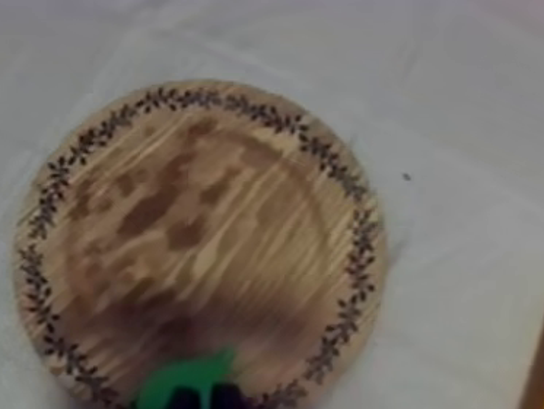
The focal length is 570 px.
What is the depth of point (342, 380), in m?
0.432
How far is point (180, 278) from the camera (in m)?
0.449
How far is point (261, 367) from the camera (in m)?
0.428
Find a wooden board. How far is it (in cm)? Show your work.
Position in the image: (201, 243)
Endpoints: (15, 250), (385, 250)
Span in the image = 385 - 15 = 370 px
Real span ≈ 30.4 cm
Depth = focal length * real span / span in the image = 570 * 30.4 / 370 = 46.8 cm
